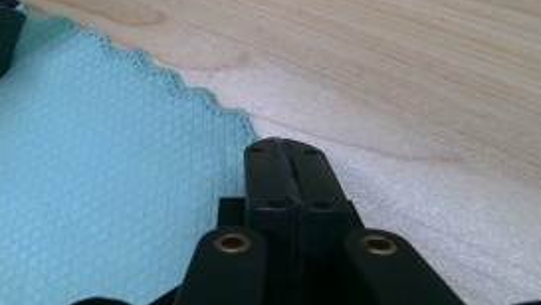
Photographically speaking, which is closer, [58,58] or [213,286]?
[213,286]

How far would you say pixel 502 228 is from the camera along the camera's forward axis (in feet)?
0.353

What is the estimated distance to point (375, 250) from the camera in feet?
0.229

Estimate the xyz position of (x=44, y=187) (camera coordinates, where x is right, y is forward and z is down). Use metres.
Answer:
(-0.064, 0.118, 0.010)

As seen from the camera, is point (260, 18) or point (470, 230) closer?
point (470, 230)

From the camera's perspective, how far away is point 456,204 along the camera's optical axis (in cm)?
11.0

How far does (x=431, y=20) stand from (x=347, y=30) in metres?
0.025

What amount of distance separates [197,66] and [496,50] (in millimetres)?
87

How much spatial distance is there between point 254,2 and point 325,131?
0.167 feet

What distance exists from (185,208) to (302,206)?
34 millimetres

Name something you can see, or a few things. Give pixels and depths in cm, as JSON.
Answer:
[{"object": "cloth", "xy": [26, 222], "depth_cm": 11.4}]

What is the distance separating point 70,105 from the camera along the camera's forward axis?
0.416ft

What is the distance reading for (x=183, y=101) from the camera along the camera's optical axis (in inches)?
4.91

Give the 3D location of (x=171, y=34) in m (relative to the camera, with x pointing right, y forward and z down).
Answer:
(-0.032, 0.137, -0.038)

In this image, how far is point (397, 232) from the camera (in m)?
0.108

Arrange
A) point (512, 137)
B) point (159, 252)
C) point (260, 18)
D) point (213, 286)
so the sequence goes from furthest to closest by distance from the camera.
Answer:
point (260, 18) → point (512, 137) → point (159, 252) → point (213, 286)

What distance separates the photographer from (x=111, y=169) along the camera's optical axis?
119mm

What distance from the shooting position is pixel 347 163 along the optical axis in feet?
0.382
